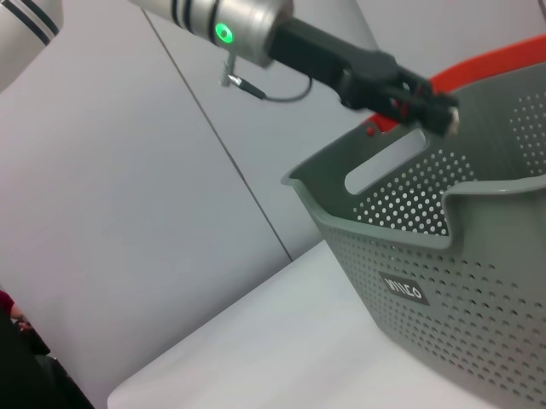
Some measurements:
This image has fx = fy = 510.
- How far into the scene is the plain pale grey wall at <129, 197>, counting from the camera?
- Maybe 32.4 inches.
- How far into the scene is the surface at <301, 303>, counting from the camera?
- Maybe 28.3 inches.
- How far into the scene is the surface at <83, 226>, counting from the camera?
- Maybe 31.5 inches.
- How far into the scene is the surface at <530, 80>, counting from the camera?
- Maybe 19.7 inches.
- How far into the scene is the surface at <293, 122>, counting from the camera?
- Maybe 35.7 inches.
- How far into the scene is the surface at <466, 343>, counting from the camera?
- Maybe 13.9 inches.
